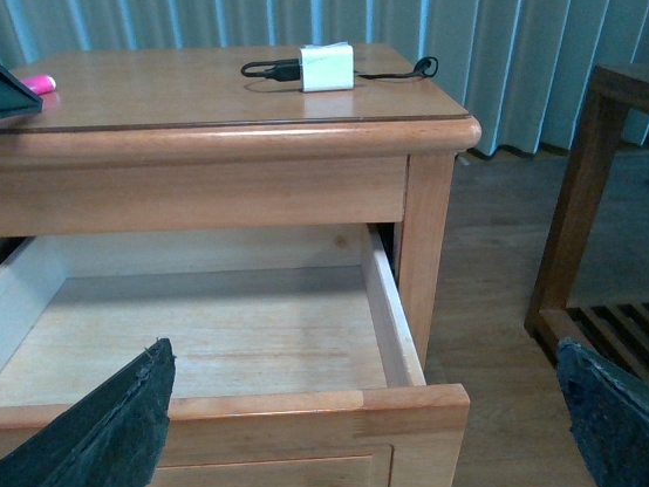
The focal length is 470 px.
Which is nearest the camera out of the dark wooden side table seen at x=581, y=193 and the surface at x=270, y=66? It looks like the surface at x=270, y=66 is nearer.
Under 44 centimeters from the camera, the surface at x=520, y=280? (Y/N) N
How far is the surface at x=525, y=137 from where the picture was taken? 168.2 centimeters.
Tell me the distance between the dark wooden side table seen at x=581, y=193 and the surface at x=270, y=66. I'd say 53.5 centimeters.
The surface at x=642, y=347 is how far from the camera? 78.1 centimeters from the camera.
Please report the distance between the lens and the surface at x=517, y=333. 87.5 centimeters, roughly.
